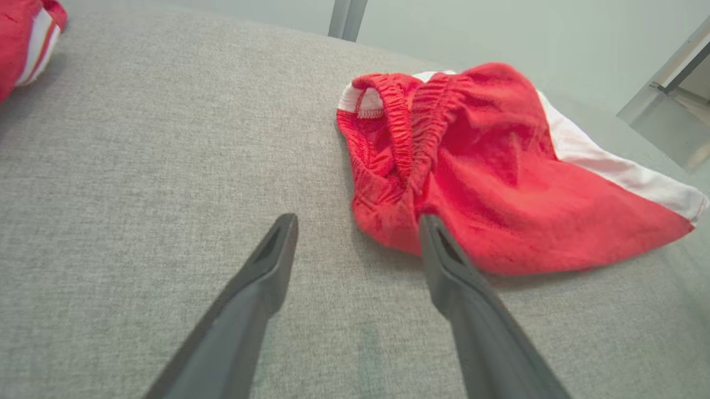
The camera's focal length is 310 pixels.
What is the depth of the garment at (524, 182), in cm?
16.6
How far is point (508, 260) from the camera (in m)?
0.155
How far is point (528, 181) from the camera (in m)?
0.174
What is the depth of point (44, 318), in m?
0.108
